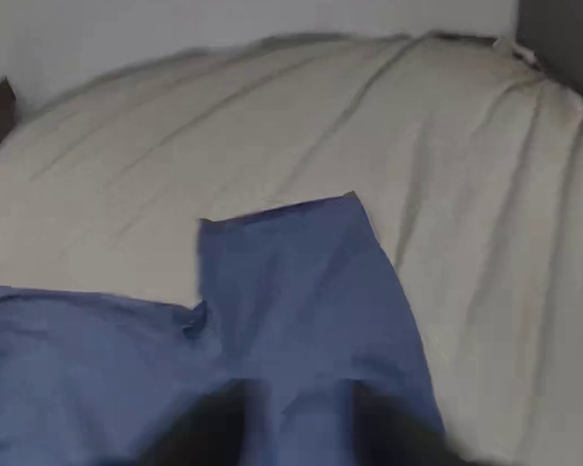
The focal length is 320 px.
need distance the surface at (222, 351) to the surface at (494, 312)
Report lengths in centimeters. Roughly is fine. 23cm
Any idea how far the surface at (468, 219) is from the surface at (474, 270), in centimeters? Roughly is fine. 7cm
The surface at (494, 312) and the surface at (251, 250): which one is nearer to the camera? The surface at (494, 312)
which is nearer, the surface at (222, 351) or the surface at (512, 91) The surface at (222, 351)
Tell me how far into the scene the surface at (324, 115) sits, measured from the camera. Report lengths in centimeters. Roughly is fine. 50cm
